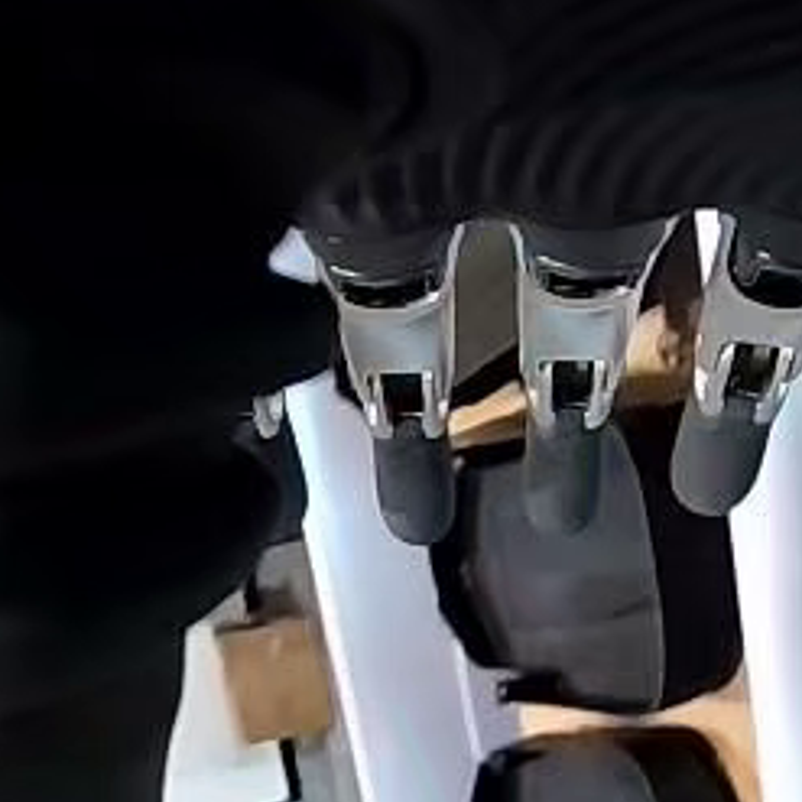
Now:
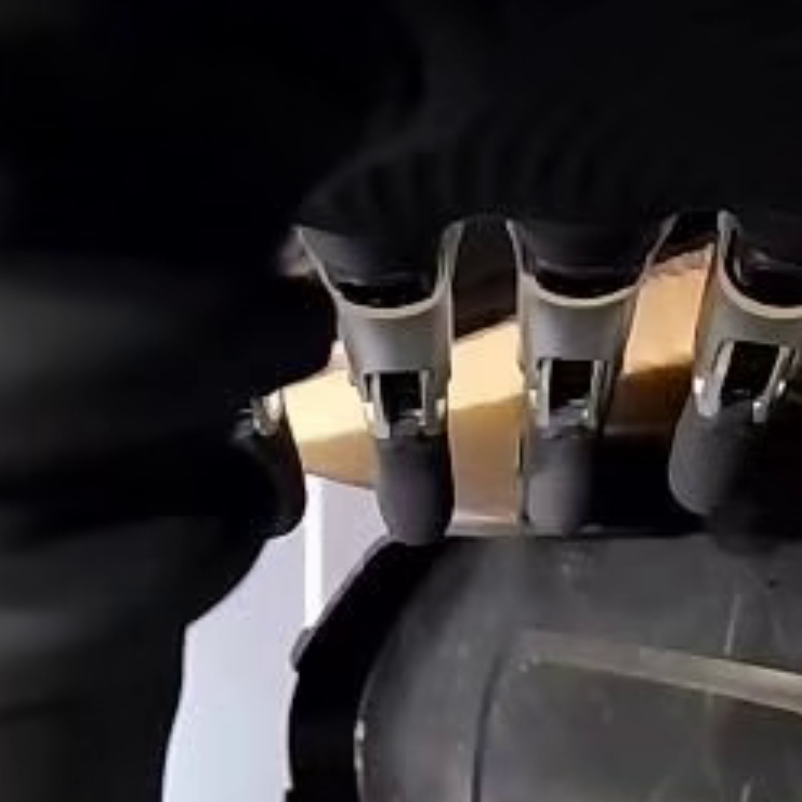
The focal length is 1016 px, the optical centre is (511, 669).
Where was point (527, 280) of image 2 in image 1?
on the gripper
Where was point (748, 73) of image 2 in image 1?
on the gripper
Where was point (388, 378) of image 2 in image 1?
on the gripper
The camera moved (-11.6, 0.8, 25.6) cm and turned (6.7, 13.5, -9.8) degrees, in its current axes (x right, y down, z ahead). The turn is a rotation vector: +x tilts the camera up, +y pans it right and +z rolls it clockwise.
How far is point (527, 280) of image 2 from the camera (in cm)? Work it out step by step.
In image 1: it moves with the camera, so can't triangulate
Depth by eye: about 13.5 cm
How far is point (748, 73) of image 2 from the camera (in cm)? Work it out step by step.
In image 1: it moves with the camera, so can't triangulate
Depth by eye: about 6.6 cm
